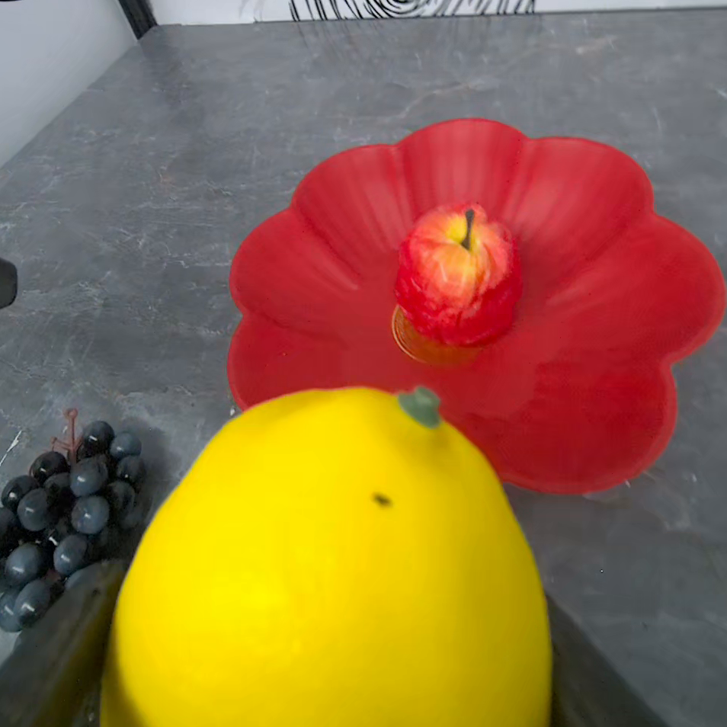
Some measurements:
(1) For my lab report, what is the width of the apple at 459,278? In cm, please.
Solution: 6.3cm.
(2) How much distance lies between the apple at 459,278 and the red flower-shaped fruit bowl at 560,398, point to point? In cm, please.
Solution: 7.9cm.
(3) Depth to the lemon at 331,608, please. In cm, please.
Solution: 5.8cm.
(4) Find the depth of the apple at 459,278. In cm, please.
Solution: 25.7cm.
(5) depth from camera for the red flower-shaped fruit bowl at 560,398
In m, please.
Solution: 0.262m.
